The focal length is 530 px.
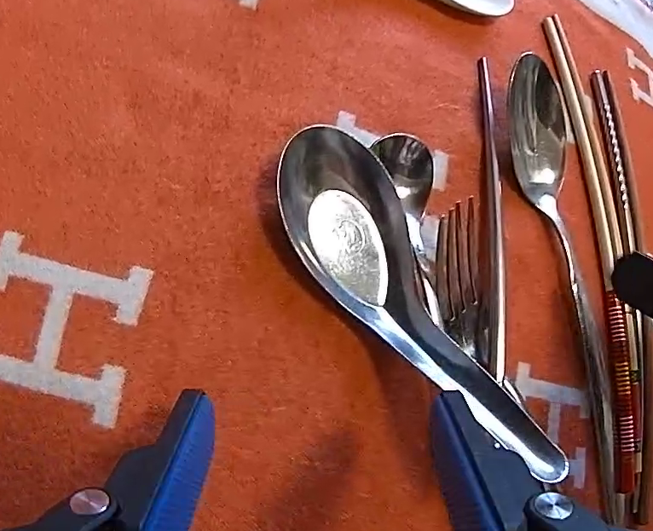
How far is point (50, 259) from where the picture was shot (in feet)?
0.429

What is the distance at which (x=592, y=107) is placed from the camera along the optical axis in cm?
24.6

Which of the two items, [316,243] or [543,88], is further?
[543,88]

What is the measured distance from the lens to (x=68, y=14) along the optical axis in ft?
0.489

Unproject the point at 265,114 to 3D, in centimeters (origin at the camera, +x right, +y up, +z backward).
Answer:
(-2.0, 5.0, -16.7)

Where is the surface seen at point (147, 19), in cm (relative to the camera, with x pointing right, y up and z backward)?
(-6.2, 8.6, -16.0)

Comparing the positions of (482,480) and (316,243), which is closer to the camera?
(482,480)

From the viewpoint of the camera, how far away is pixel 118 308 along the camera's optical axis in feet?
0.442

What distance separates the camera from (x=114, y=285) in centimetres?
13.6

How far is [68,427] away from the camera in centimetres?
12.1

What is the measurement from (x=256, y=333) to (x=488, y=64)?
6.35 inches

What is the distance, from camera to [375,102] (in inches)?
7.33

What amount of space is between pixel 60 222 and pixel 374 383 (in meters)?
0.105

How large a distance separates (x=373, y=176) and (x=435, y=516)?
0.112 m

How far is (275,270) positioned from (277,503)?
68 millimetres

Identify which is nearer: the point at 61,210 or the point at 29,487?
the point at 29,487

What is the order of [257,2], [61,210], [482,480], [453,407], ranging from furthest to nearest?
[257,2] > [61,210] > [453,407] > [482,480]

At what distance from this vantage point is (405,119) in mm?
190

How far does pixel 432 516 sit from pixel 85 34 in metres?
0.196

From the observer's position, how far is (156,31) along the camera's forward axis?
16.0cm

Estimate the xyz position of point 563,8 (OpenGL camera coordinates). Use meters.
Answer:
(0.142, 0.153, -0.264)

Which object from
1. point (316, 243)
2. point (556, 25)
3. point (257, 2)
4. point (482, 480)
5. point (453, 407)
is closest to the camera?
point (482, 480)
